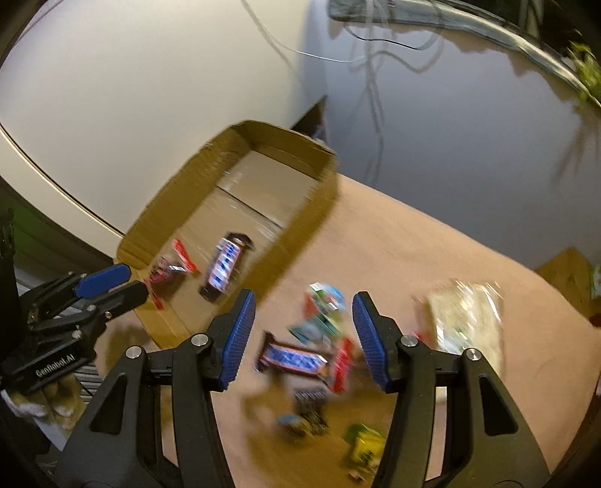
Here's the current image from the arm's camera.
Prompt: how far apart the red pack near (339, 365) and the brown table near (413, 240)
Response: 5.9 in.

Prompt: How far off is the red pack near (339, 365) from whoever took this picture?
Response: 7.1 in.

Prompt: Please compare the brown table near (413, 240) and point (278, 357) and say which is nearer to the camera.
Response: Point (278, 357).

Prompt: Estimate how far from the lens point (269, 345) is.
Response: 8.0 in.

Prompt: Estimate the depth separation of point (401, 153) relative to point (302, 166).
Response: 13.5 in.

